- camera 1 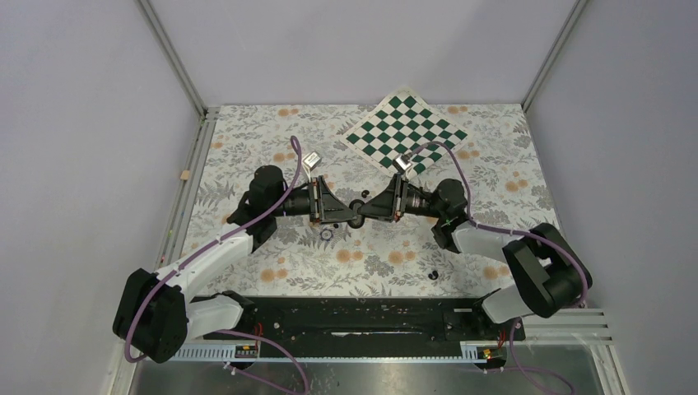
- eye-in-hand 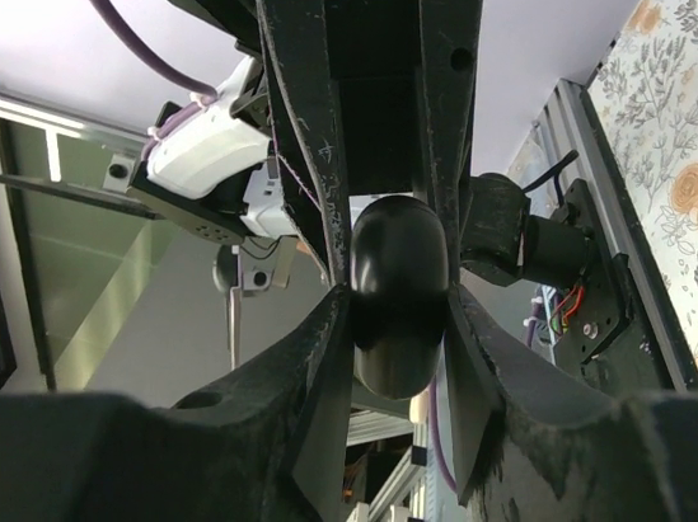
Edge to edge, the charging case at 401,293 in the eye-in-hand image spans 2.2cm.
